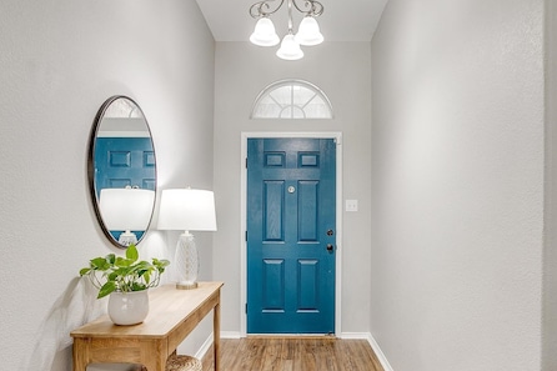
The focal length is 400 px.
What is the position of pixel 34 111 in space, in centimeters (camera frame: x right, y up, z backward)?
(-77, 23, -131)

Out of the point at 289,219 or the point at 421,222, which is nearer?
the point at 421,222

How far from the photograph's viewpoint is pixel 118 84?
1901mm

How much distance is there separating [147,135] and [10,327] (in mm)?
1227

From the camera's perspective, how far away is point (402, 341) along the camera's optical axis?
2.53m

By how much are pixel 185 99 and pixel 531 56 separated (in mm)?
2292

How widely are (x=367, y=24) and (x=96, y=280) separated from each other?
306cm

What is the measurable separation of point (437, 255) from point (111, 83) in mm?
1740

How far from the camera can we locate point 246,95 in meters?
3.94

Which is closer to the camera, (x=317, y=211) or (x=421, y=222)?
(x=421, y=222)

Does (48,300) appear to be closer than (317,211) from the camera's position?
Yes

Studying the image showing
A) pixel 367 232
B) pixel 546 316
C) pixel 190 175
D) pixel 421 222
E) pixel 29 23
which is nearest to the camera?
pixel 546 316

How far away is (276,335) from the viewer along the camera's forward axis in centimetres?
374

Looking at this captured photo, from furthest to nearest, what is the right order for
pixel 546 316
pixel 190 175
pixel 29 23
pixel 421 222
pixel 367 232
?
pixel 367 232, pixel 190 175, pixel 421 222, pixel 29 23, pixel 546 316

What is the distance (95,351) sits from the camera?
55.9 inches

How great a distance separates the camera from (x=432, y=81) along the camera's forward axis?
2129 mm

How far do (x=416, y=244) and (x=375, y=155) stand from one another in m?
1.46

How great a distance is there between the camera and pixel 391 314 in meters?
2.87

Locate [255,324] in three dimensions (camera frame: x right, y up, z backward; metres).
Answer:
(-0.22, -1.34, -3.77)

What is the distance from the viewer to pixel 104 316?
167 cm

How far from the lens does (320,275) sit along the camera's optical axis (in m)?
3.78

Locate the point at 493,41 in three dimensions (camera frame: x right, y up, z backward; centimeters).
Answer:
(78, 51, -146)

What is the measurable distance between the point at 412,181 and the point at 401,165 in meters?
0.29
